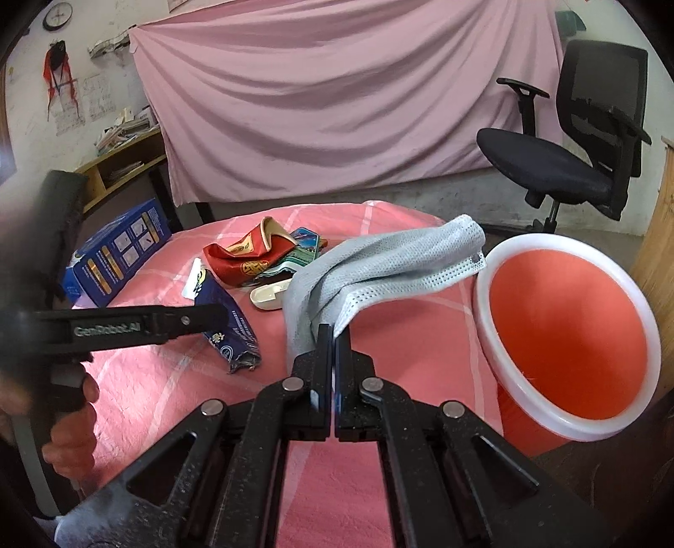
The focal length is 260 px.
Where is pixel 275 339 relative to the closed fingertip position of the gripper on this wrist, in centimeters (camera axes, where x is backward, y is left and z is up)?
(-5.5, 4.4, -1.6)

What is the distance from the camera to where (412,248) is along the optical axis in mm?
113

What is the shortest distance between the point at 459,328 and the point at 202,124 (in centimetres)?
120.3

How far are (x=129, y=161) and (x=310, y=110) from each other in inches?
32.71

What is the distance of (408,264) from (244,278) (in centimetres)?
17.1

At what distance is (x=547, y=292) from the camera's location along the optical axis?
0.909 ft

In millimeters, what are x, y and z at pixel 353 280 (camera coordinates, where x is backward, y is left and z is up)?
(-117, -9, -5)

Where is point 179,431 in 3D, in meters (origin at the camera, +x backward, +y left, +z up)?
(-0.049, 0.040, -0.042)

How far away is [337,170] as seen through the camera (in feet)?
3.290

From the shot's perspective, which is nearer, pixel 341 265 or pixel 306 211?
pixel 341 265

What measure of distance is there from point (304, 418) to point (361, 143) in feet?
3.314

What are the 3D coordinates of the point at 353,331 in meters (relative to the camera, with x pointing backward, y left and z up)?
(-0.181, -0.015, -0.045)

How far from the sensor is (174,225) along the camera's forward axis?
4.550 ft

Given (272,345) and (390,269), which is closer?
(390,269)

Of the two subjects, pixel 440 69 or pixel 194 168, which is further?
pixel 194 168

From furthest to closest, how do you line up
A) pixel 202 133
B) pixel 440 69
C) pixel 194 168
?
pixel 194 168 → pixel 202 133 → pixel 440 69

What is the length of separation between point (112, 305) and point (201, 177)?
0.998 meters

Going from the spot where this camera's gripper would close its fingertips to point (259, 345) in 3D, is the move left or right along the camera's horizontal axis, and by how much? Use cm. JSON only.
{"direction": "left", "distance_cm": 5.5}

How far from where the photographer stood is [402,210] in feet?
1.120

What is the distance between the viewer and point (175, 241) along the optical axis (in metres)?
0.368

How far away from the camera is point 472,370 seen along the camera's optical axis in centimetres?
14.9

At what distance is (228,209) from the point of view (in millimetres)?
1322

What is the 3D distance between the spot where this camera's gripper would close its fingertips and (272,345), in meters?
0.071

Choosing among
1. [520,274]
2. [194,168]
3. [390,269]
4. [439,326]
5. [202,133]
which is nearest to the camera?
[390,269]

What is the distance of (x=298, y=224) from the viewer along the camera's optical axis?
34.0 centimetres

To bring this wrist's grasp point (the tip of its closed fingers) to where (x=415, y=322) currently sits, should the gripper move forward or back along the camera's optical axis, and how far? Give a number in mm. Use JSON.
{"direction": "forward", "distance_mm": 53}

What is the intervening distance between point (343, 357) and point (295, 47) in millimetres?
1086
